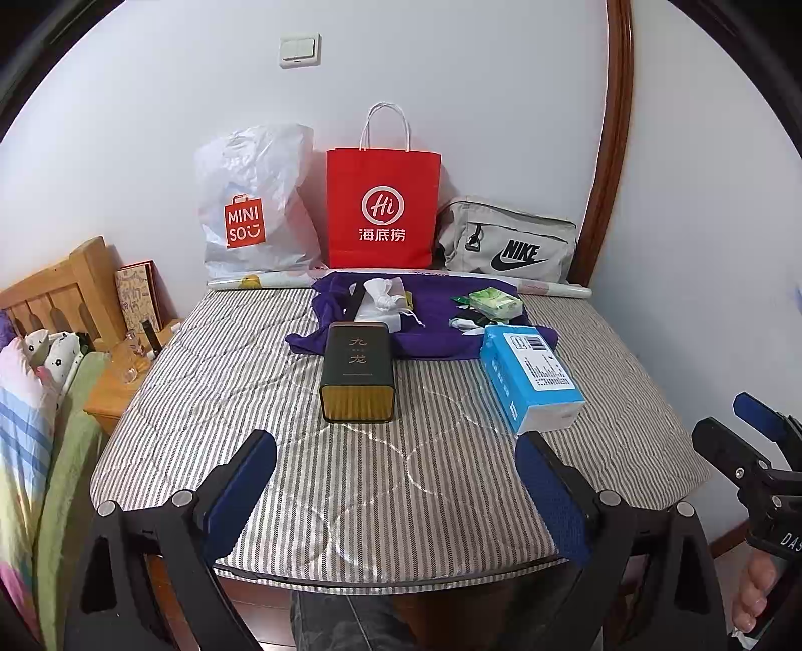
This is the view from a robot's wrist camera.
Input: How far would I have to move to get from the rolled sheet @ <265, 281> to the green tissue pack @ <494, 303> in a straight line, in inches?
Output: I get 17.3in.
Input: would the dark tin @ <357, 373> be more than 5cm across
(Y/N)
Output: Y
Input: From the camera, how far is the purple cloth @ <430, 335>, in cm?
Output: 43.8cm.
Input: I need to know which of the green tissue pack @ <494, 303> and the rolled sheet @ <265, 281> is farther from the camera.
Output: The rolled sheet is the farther one.
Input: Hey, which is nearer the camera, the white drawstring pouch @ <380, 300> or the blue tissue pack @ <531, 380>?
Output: The closer one is the blue tissue pack.
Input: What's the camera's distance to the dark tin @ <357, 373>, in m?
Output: I'd say 0.327m.
